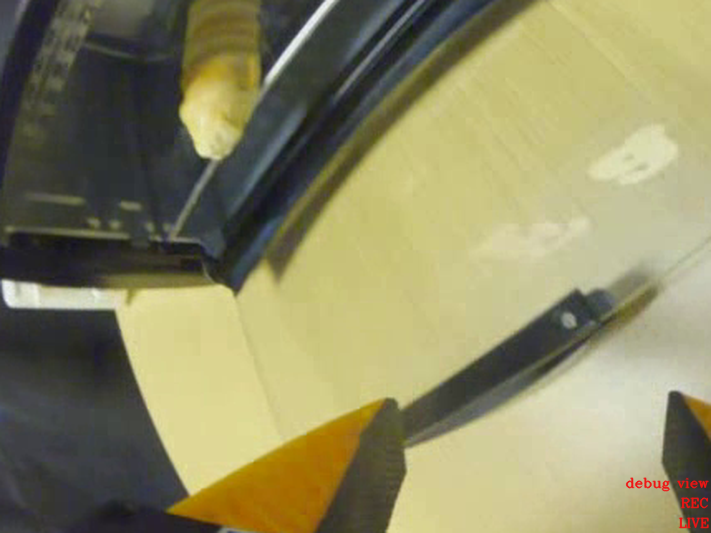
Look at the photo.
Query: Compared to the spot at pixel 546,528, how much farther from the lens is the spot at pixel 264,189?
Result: 7.7 centimeters
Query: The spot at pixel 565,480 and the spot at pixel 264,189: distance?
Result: 24.9 centimeters
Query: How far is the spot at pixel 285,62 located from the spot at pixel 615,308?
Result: 21.2 centimeters
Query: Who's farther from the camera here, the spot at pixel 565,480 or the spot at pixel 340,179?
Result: the spot at pixel 340,179
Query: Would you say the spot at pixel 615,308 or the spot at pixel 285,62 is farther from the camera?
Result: the spot at pixel 285,62
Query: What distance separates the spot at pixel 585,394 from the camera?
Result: 22.9 centimeters
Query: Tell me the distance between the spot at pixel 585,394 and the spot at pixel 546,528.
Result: 9.7 centimeters
